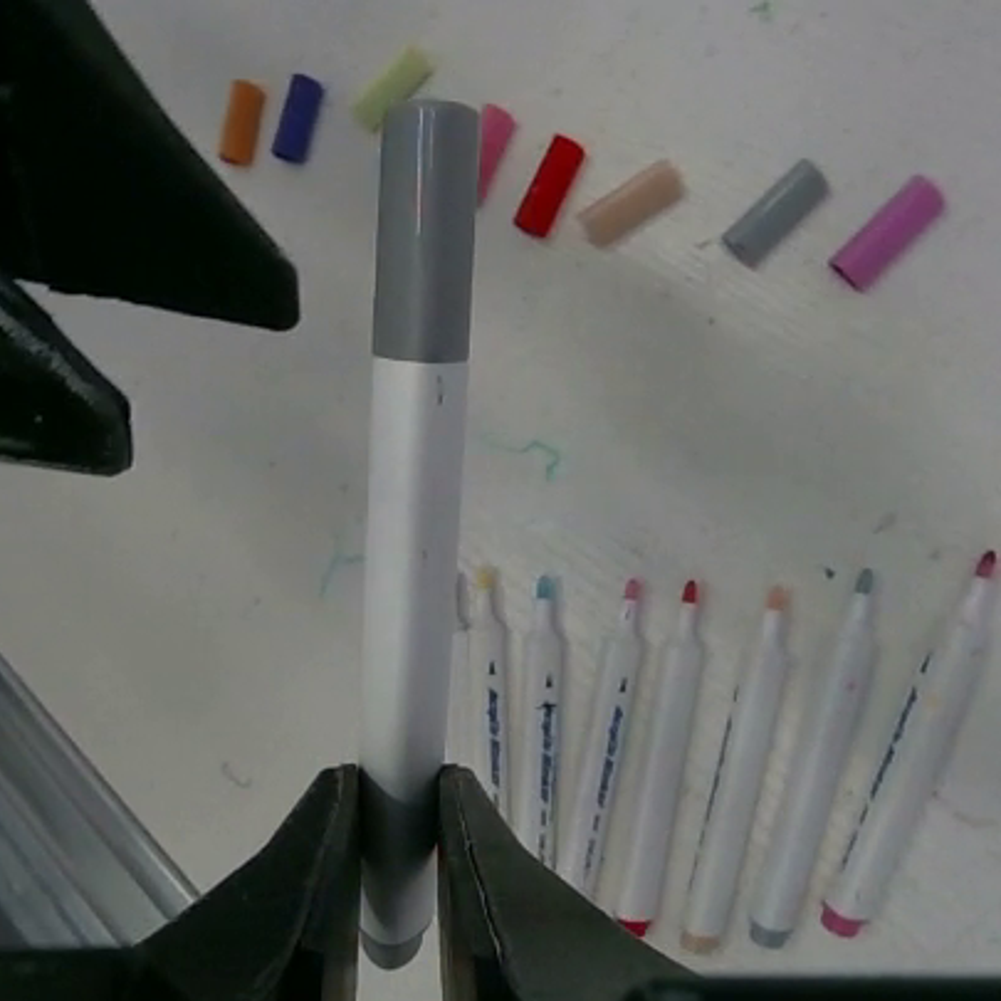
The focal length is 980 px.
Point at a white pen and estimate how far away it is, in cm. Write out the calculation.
Pixel: (846, 678)
Opposite edges: (762, 945), (874, 581)
Apparent size = √((874 − 762)² + (945 − 581)²) = 381 px
Physical size ≈ 11.2 cm
Distance from the camera = focal length × physical size / apparent size = 980 × 11.2 / 381 = 28.8 cm
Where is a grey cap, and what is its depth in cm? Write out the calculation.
Pixel: (428, 134)
Opposite edges: (420, 362), (432, 100)
Apparent size = √((432 − 420)² + (362 − 100)²) = 262 px
Physical size ≈ 3.0 cm
Distance from the camera = focal length × physical size / apparent size = 980 × 3.0 / 262 = 11.2 cm
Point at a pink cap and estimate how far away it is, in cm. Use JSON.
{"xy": [913, 208], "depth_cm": 26.4}
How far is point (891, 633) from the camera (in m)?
0.27
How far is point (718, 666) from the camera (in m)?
0.30
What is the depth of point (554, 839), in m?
0.32
